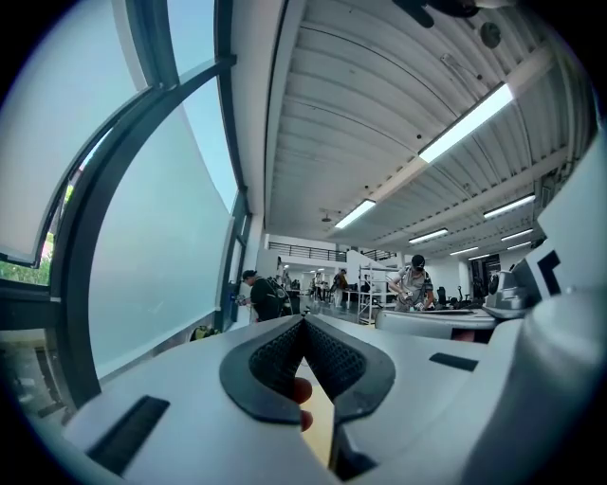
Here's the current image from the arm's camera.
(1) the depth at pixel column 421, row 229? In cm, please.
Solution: 331.7cm from the camera.
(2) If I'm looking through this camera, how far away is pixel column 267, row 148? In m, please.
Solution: Roughly 1.487m from the viewpoint.
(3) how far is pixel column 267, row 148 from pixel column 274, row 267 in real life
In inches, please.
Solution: My estimate is 82.0in.
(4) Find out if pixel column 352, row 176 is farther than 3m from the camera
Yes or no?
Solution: No
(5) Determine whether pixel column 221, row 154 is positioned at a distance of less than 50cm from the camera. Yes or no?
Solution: No
